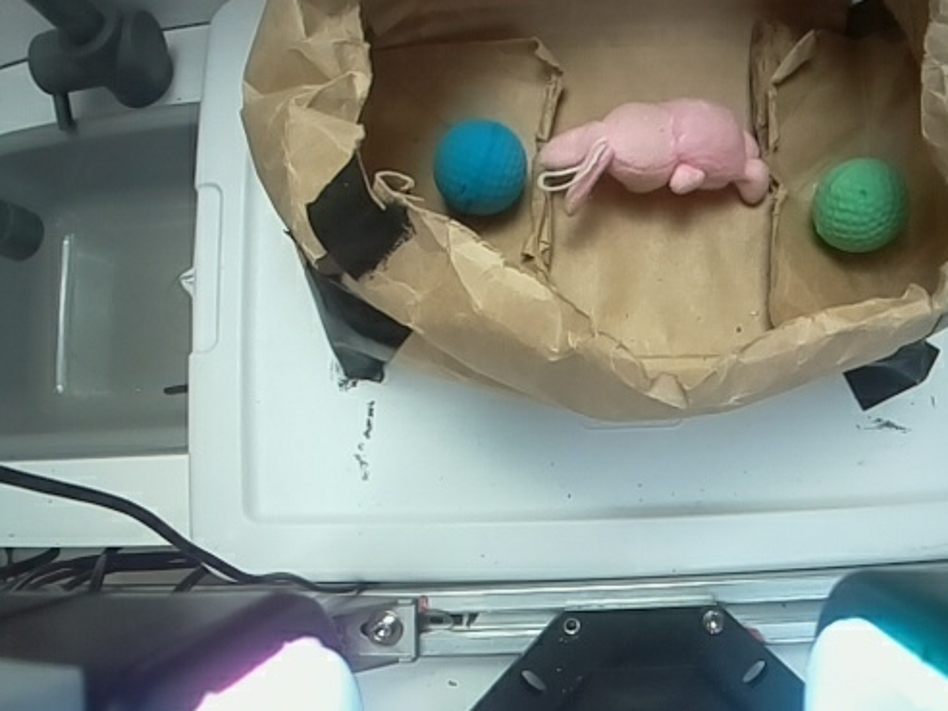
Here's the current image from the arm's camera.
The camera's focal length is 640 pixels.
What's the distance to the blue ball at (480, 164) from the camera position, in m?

about 0.269 meters

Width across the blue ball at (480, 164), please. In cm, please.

about 4.0 centimeters

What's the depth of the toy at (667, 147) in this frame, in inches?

about 10.4 inches

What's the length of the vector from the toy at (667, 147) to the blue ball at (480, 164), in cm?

about 7.9 centimeters

